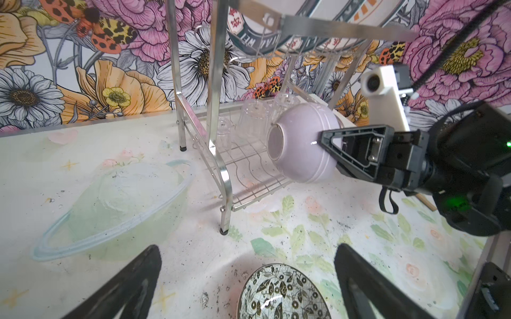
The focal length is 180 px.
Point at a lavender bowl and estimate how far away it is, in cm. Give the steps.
Pixel: (301, 149)
Endpoints: (296, 181), (310, 102)
Size in the image = √((310 - 296)² + (181 - 102)²) = 80 px
Real size ≈ 10.5 cm
Depth = focal length · real size / size in the image = 180 · 10.5 / 80 = 23.6 cm
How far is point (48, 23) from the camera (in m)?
0.348
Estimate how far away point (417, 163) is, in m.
0.196
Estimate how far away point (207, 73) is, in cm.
58.2
